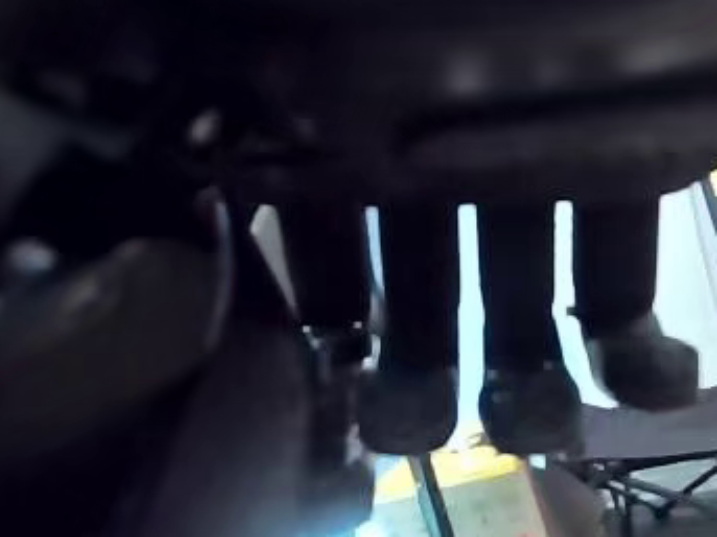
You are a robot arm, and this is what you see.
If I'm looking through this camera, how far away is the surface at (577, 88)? 4.7 centimeters
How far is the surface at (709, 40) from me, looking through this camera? 4.3 centimeters
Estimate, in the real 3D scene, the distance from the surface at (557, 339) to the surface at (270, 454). 5.7 centimeters
